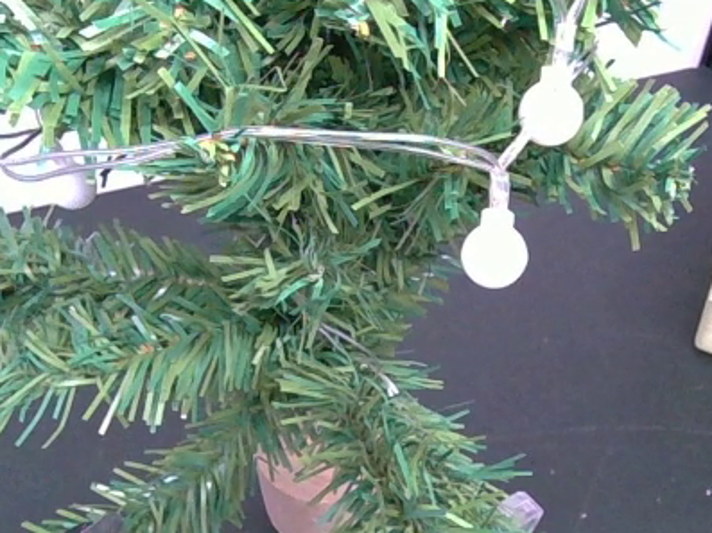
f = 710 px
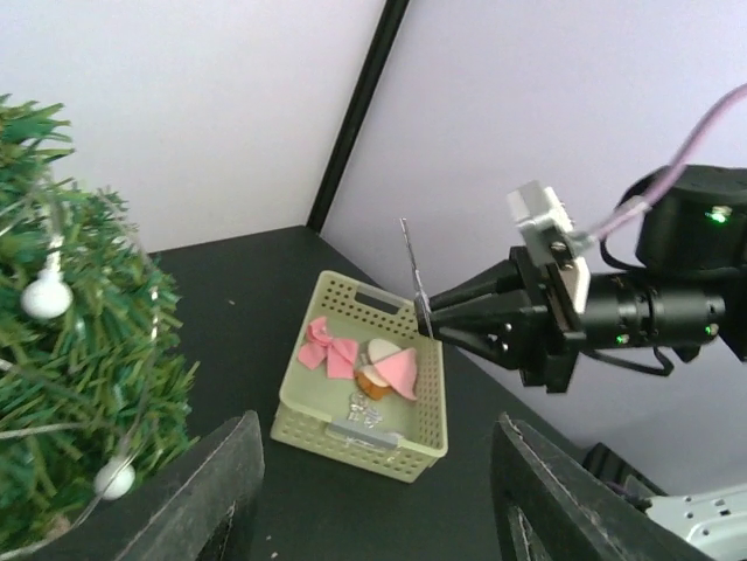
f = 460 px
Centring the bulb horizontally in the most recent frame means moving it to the right.
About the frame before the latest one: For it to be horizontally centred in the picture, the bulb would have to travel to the left.
